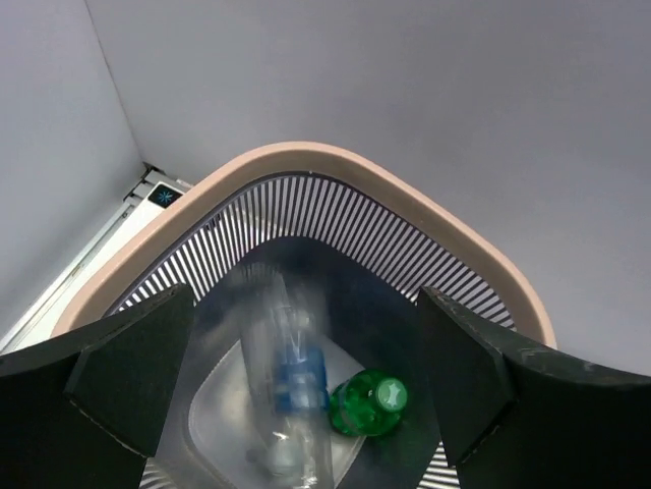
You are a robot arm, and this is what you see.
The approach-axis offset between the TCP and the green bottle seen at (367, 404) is 3.6 centimeters.
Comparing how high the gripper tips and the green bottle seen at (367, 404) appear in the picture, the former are higher.
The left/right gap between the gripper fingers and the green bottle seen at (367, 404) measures 5.0 centimeters to the right.
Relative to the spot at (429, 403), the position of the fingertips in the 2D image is higher.
